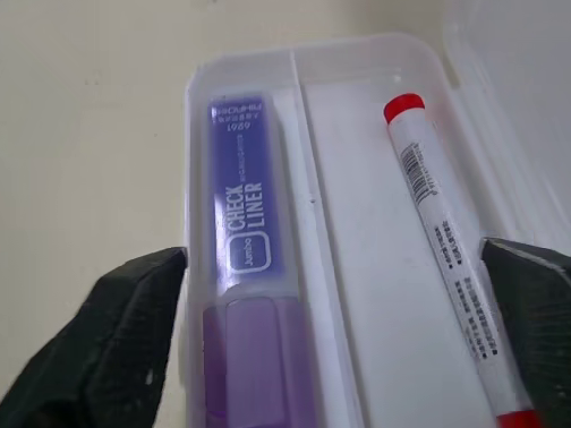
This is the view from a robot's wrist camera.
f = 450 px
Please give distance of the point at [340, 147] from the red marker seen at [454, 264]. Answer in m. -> Looks like 0.06 meters.
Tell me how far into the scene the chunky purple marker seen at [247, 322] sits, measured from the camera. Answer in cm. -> Looks like 11 centimeters.
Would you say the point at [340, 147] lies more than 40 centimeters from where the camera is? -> no
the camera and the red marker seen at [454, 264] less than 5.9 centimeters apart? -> no
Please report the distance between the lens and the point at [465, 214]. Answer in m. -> 0.12 meters or so.
